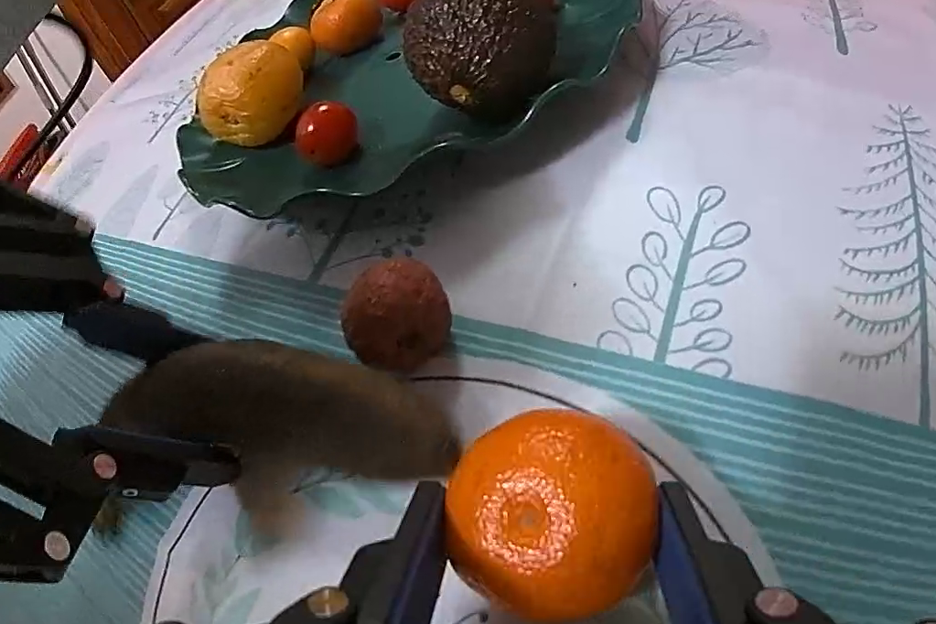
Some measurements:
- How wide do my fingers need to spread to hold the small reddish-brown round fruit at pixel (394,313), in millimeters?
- Best guess: 32 mm.
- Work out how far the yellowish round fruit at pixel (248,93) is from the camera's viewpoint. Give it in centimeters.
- About 20.2 cm.
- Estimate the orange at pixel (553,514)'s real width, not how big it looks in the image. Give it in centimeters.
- It's about 4.1 cm across.
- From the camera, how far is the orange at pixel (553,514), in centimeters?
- Depth: 10.0 cm.
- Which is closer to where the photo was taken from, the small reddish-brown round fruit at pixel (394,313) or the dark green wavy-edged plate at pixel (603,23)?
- Going with the small reddish-brown round fruit.
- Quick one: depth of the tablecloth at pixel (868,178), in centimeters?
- That's 17.1 cm.
